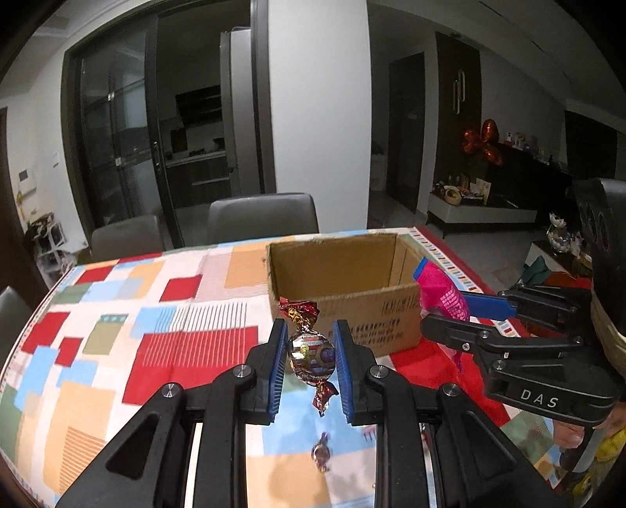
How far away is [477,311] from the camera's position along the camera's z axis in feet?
0.471

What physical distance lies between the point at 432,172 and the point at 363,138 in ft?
4.759

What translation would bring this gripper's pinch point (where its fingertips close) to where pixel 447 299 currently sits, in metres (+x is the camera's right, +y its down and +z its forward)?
(0.087, -0.014, 0.003)

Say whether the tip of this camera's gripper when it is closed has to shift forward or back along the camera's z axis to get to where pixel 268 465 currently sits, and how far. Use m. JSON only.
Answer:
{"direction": "forward", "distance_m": 0.093}

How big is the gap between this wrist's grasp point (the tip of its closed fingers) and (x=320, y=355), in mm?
23

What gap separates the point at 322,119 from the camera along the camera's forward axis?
3.961 ft

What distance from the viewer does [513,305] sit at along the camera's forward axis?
0.399 feet

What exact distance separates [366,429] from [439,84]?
2820 mm

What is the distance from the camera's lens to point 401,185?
10.091 ft

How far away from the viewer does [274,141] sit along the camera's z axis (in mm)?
1242

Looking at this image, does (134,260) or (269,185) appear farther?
(269,185)

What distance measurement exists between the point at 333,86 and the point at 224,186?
247.0 centimetres

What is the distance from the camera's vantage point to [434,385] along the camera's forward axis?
310 mm

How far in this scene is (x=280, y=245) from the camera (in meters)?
0.385

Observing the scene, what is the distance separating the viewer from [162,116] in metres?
2.572

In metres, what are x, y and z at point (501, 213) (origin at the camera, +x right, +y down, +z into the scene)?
(2.319, -0.638, 2.179)

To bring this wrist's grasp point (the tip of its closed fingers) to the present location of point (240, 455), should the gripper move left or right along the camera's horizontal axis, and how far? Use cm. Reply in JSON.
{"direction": "left", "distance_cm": 1.7}

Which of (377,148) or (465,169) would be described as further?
(377,148)

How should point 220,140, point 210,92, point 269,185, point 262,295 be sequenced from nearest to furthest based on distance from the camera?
point 262,295 < point 269,185 < point 210,92 < point 220,140

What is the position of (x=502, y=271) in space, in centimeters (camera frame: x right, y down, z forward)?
(179.7, 5.2, 172.5)

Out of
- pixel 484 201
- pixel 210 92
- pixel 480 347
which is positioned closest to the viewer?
pixel 480 347

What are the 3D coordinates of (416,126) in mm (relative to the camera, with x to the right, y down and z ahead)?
(1301, -1712, 2374)

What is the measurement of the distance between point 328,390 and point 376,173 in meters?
3.752

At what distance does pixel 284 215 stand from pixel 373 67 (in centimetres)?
345.3

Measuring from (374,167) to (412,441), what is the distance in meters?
3.784

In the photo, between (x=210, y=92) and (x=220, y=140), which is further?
(x=220, y=140)

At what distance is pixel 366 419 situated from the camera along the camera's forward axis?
0.205 feet
